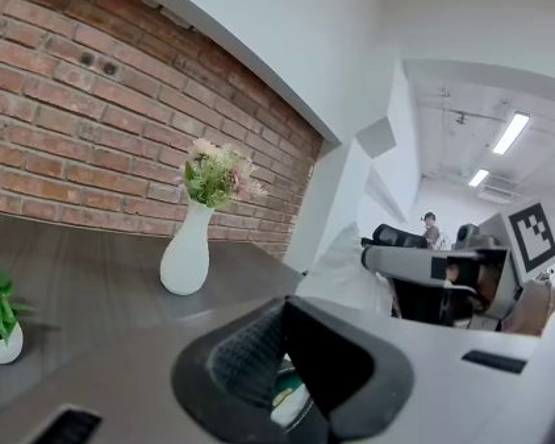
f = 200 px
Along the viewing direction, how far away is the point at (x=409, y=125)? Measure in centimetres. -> 229.4
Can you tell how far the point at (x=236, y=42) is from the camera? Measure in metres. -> 0.462
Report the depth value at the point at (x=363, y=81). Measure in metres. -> 0.965
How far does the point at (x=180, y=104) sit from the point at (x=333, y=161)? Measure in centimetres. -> 84.7
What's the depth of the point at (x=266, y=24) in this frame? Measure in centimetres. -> 47.2
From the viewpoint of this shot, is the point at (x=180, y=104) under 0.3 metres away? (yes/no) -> No.
